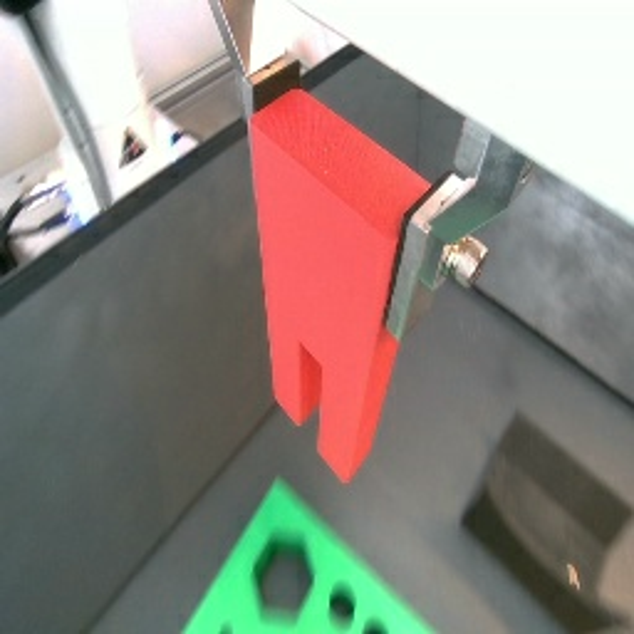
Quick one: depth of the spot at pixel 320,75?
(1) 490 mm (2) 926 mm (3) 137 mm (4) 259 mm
(1)
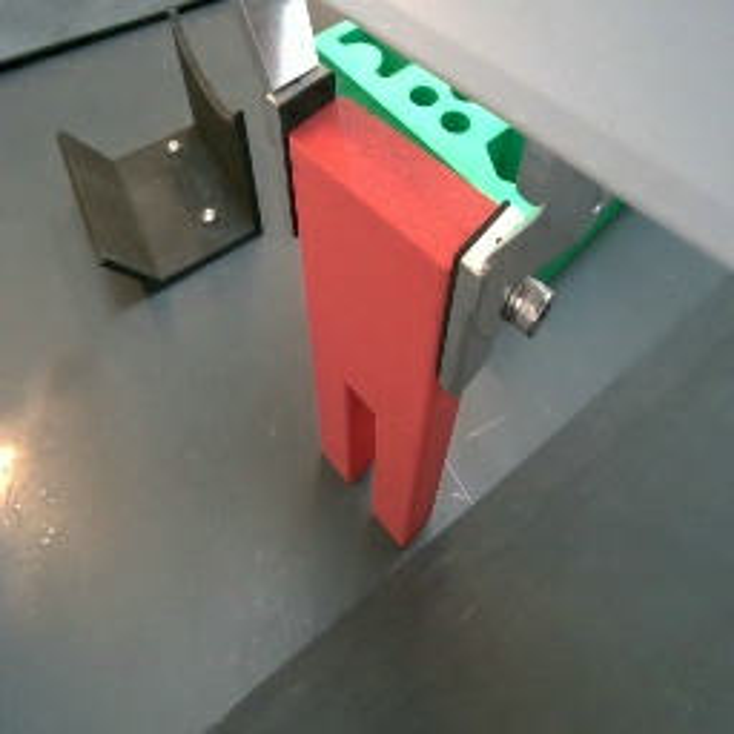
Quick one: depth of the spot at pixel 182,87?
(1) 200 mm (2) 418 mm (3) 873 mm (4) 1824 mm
(2)
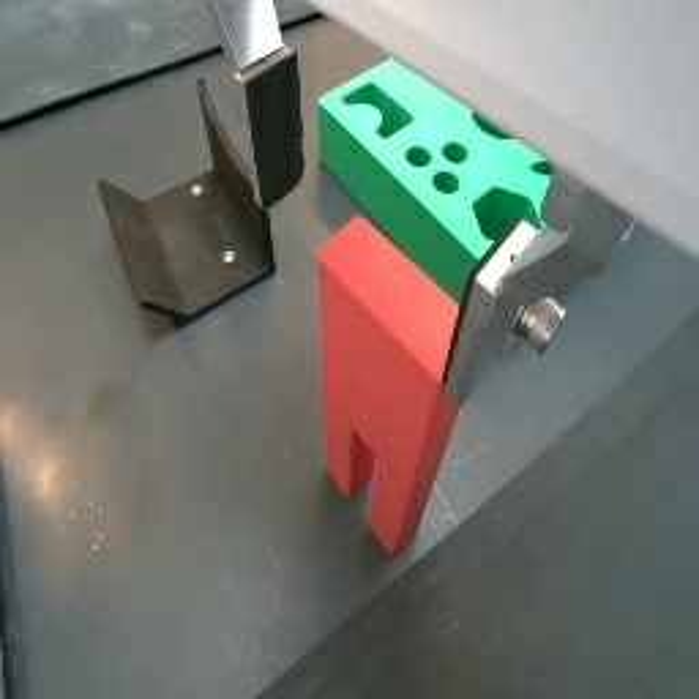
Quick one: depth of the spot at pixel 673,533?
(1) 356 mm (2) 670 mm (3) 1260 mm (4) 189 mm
(4)
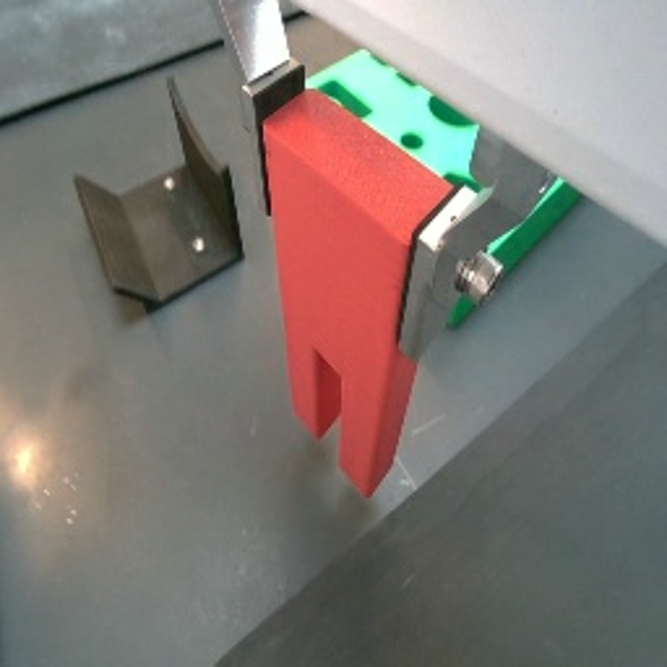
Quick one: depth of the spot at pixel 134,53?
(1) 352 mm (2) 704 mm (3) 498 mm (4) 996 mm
(3)
